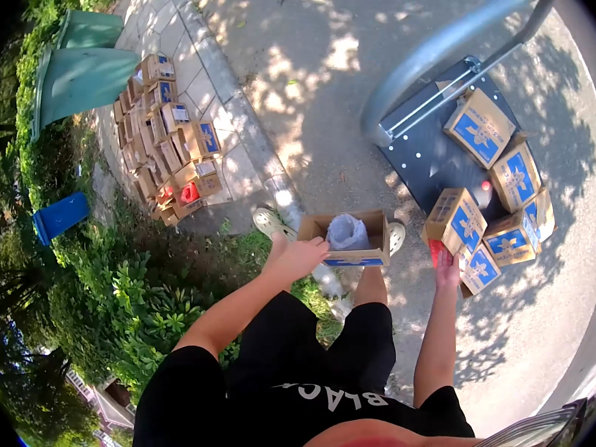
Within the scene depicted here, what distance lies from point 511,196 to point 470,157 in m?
0.214

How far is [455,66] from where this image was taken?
0.537 meters

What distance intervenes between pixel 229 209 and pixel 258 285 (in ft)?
3.019

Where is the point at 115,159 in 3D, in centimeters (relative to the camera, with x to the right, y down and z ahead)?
(-180.6, -62.3, 167.7)

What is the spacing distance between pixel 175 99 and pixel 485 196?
1719 mm

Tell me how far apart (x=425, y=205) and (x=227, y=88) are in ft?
3.667

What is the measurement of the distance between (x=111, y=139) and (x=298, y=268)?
7.608 ft

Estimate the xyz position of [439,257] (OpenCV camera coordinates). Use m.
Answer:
(0.438, 0.105, 0.610)

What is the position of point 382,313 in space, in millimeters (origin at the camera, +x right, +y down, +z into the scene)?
(258, 277, 630)

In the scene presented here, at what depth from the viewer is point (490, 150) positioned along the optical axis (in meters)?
0.521

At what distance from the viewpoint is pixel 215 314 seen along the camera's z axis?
16.61 inches

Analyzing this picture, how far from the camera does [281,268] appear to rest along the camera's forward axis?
1.660 feet

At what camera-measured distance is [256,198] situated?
1.229 meters

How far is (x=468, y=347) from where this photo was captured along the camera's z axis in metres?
1.084

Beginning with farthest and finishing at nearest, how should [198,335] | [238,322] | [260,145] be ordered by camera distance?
1. [260,145]
2. [238,322]
3. [198,335]

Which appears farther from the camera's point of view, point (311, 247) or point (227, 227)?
point (227, 227)

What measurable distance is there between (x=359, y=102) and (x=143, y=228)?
198.8cm

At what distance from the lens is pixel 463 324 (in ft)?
3.429

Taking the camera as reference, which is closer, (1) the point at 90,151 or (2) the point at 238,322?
(2) the point at 238,322

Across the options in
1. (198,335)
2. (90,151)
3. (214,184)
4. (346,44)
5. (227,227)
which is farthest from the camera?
(90,151)

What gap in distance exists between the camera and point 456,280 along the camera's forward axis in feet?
1.662

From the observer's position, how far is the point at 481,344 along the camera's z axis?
103.7 centimetres

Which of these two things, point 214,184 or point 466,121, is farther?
point 214,184
